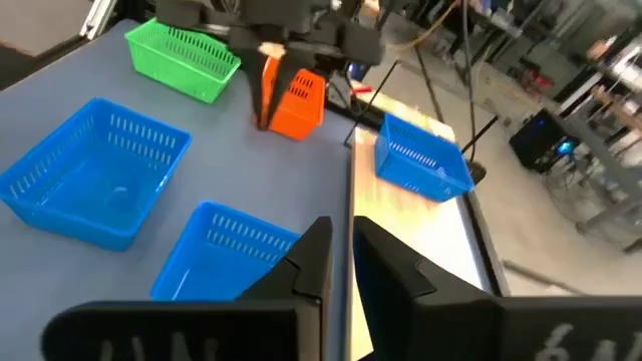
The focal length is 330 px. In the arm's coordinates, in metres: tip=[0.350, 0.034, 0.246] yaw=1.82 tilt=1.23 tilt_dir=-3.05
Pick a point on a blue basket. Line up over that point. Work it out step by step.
Blue basket: at (81, 189)
Where the gripper would land: below the picture
Error right in the picture ≈ -0.177 m
Error up in the picture ≈ 0.176 m
Picture right, in the arm's axes = (cos(yaw), sin(yaw)) = (cos(1.82), sin(1.82)) = (-0.247, 0.969)
Picture up, in the arm's axes = (-sin(yaw), cos(yaw)) = (-0.969, -0.247)
Move = error right · picture right + error up · picture up = -0.177 · (-0.247, 0.969) + 0.176 · (-0.969, -0.247) = (-0.127, -0.215) m
Target = tip + move = (0.350, 0.034) + (-0.127, -0.215) = (0.223, -0.181) m
Distance to move = √((-0.127)² + (-0.215)²) = 0.250 m
Lined up already (within 0.02 m)? 0.250 ≥ 0.02, so no
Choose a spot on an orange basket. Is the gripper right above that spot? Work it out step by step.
Orange basket: at (297, 118)
Where the gripper would land: below the picture
Error right in the picture ≈ 0.036 m
Error up in the picture ≈ 0.376 m
Picture right, in the arm's axes = (cos(yaw), sin(yaw)) = (cos(1.82), sin(1.82)) = (-0.247, 0.969)
Picture up, in the arm's axes = (-sin(yaw), cos(yaw)) = (-0.969, -0.247)
Move = error right · picture right + error up · picture up = 0.036 · (-0.247, 0.969) + 0.376 · (-0.969, -0.247) = (-0.373, -0.058) m
Target = tip + move = (0.350, 0.034) + (-0.373, -0.058) = (-0.023, -0.024) m
Distance to move = √((-0.373)² + (-0.058)²) = 0.377 m
Lined up (within 0.02 m)? 0.377 ≥ 0.02, so no
